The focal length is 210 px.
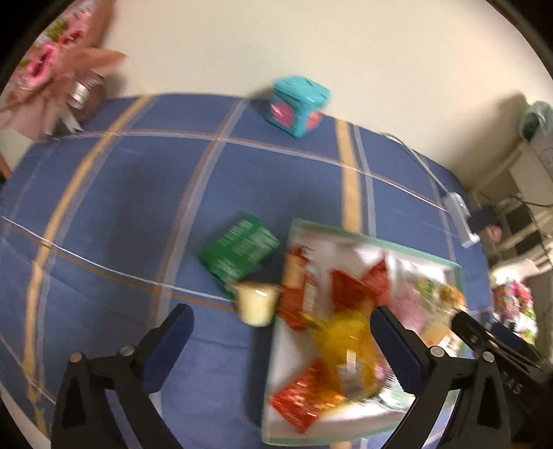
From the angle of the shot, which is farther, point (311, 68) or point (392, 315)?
point (311, 68)

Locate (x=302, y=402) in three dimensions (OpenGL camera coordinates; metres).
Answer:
(0.023, -0.156, -0.164)

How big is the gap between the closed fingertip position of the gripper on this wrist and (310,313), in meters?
0.061

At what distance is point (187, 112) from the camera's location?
0.307 metres

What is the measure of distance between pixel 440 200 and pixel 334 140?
0.874 ft

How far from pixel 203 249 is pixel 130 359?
0.171 meters

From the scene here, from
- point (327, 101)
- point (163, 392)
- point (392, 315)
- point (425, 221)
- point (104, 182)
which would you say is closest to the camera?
point (392, 315)

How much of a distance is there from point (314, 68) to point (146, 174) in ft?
1.123

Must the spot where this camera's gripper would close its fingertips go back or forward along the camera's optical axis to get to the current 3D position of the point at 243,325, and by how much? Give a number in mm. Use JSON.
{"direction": "forward", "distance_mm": 67}

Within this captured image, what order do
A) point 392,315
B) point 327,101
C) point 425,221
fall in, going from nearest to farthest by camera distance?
point 392,315, point 327,101, point 425,221

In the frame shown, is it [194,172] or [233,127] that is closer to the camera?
[194,172]

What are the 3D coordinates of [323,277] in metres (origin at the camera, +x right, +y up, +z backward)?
(0.049, -0.038, -0.233)

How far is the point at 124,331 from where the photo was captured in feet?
0.543

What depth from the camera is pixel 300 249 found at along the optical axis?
194 mm

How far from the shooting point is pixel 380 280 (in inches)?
7.67

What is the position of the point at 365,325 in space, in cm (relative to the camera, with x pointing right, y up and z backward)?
(7.5, -7.2, -16.5)

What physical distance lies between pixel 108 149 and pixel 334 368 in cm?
43.8

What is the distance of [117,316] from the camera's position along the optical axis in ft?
0.555

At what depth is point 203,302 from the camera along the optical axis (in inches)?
7.84

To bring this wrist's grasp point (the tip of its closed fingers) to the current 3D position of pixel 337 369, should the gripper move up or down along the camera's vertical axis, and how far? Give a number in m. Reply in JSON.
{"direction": "down", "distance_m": 0.067}

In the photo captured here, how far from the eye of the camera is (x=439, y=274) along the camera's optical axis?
274 millimetres

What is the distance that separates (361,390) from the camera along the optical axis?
13.9 cm

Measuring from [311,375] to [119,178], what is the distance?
34.7 cm

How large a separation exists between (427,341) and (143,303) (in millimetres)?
308

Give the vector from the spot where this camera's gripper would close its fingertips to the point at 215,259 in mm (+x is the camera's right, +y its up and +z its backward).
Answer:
(-60, 19, -65)

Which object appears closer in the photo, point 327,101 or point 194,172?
point 194,172

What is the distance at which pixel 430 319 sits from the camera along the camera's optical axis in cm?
19.1
